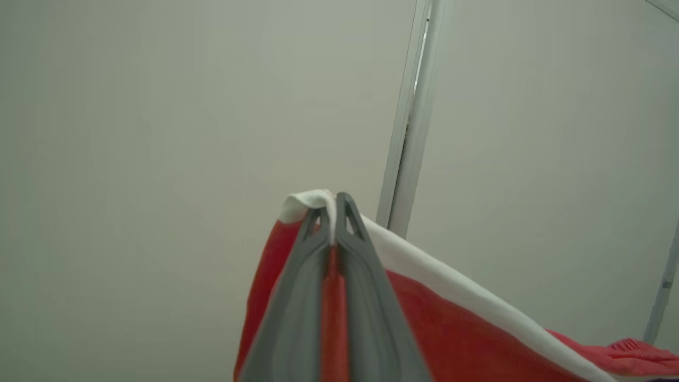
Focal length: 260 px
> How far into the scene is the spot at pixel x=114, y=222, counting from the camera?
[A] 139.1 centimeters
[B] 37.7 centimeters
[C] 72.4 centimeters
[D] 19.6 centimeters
B
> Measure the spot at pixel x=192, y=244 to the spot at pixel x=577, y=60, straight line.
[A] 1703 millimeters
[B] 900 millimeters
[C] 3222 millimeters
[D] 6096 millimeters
B
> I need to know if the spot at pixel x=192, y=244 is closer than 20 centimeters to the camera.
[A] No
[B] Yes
A
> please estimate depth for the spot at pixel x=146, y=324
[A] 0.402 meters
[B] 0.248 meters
A
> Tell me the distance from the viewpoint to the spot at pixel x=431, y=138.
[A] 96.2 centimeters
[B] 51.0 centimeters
B
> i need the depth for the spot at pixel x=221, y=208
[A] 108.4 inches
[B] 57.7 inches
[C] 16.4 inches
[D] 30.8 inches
C
